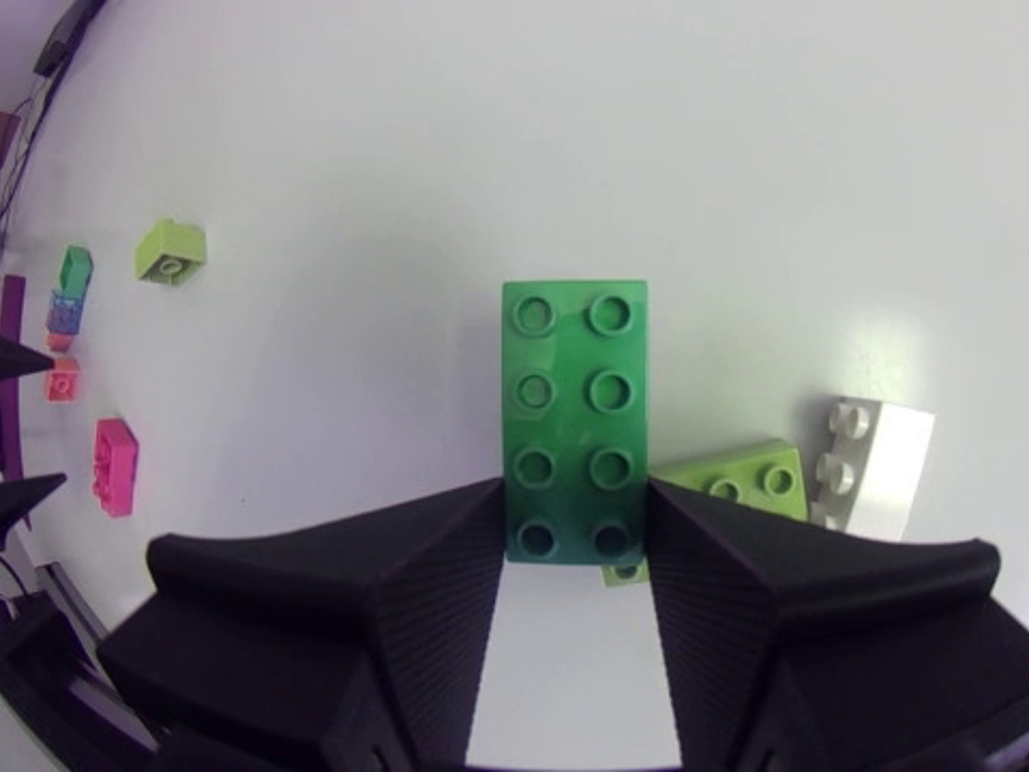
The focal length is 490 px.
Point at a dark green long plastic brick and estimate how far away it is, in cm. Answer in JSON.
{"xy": [575, 387], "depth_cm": 10.7}
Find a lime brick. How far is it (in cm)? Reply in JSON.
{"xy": [740, 477], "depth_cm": 12.9}
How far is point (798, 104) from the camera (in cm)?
14.4
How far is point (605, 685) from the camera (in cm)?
15.2
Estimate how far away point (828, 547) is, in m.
0.059
